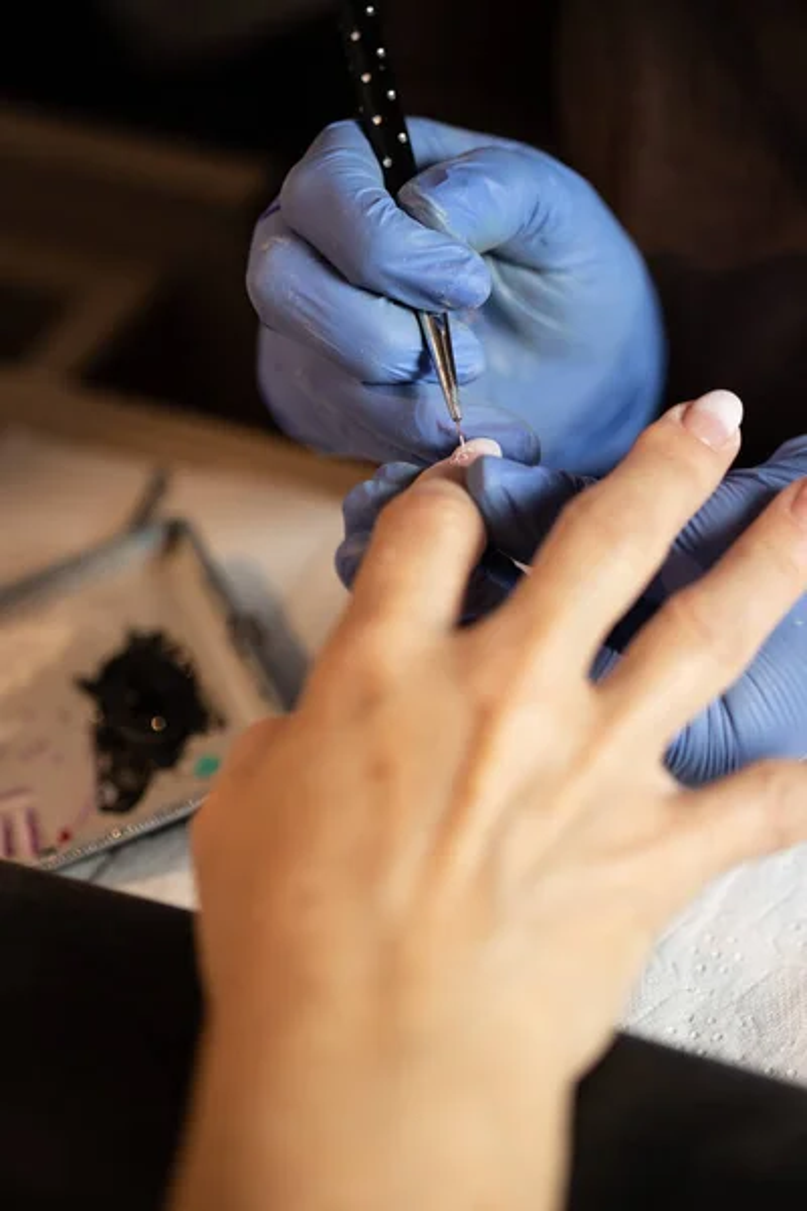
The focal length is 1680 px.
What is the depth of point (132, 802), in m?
0.480
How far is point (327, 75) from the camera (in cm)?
56.4
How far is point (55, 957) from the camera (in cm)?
34.2
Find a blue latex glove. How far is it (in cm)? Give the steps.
Location: (475, 269)
Edges: (253, 257), (660, 354)
Apparent size = sqrt((660 - 253)**2 + (354 - 257)**2) = 418 px
Real size ~ 10.5 cm
Depth = focal length * real size / apparent size = 1680 * 10.5 / 418 = 42.2 cm
